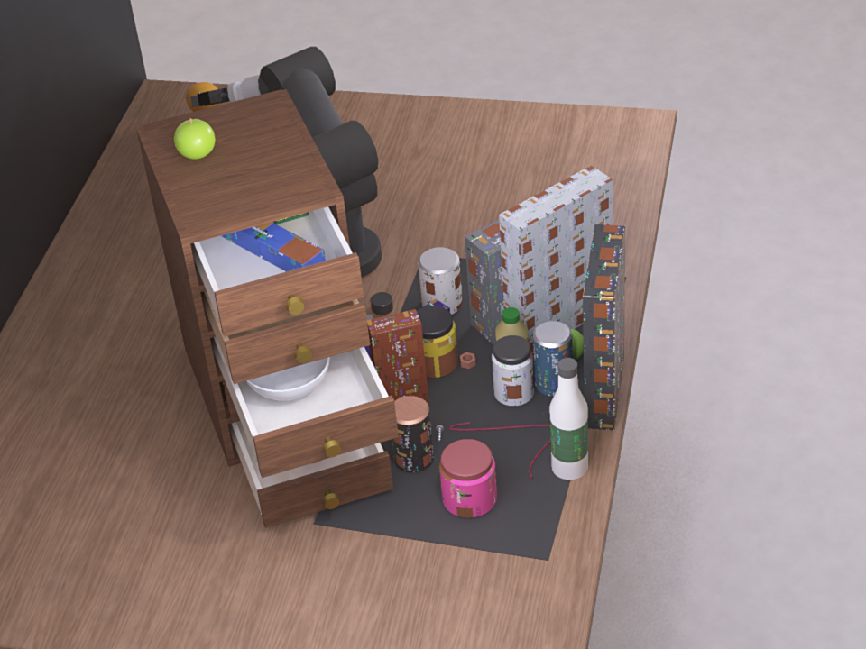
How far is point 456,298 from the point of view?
3142 mm

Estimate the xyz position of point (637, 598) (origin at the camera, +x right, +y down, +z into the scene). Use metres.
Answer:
(0.430, 0.577, 3.650)

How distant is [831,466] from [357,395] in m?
1.561

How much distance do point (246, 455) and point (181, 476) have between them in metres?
0.153

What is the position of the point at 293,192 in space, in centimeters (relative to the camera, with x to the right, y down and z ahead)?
(-21.4, -20.3, 265.6)

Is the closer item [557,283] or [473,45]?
[557,283]

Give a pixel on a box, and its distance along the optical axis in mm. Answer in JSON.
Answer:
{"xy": [603, 325], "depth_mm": 2761}

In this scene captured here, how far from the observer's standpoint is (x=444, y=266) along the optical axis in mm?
3096

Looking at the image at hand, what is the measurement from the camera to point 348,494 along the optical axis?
9.195ft

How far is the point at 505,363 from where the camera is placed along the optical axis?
2.909 meters

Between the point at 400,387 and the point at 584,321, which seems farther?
the point at 400,387

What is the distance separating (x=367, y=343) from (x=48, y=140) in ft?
3.340

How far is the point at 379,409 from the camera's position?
8.525 ft

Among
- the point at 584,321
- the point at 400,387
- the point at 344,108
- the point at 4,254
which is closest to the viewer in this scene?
the point at 584,321

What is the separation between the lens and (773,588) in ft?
11.960

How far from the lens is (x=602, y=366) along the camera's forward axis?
9.255 ft

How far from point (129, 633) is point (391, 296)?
0.834m

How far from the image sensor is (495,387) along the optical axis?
2.965 meters
